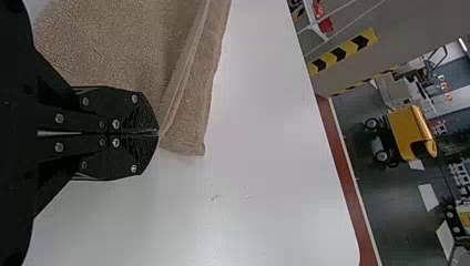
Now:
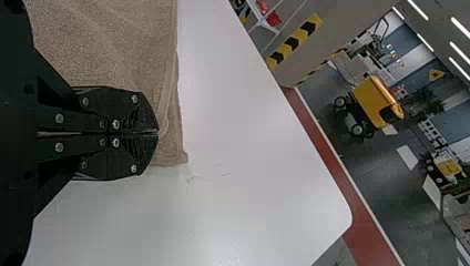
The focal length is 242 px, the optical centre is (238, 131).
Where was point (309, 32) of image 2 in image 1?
[360, 47]
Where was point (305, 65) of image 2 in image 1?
[346, 79]
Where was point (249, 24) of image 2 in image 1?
[300, 26]
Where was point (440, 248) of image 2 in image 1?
out of view
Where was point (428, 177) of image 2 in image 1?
[444, 224]
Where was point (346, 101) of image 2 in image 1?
[378, 124]
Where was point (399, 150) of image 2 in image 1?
[421, 187]
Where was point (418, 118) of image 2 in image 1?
[451, 159]
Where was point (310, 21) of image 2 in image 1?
[364, 36]
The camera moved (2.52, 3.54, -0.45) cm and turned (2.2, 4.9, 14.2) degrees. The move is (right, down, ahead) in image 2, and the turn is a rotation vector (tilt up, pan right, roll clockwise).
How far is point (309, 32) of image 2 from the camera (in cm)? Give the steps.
In image 1: (360, 47)
Lens distortion: small
With the camera's turn undone = (360, 47) rotated by (-2.2, -4.9, -14.2) degrees = (312, 36)
Disparity in y = 36 - 32 = 4 px, too small to triangulate
Depth by eye ≈ 212.7 cm
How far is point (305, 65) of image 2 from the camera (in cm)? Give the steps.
In image 1: (346, 79)
Lens distortion: small
With the camera's turn undone = (346, 79) rotated by (-2.2, -4.9, -14.2) degrees = (307, 69)
Disparity in y = 69 - 65 = 4 px, too small to triangulate
Depth by eye ≈ 264.8 cm
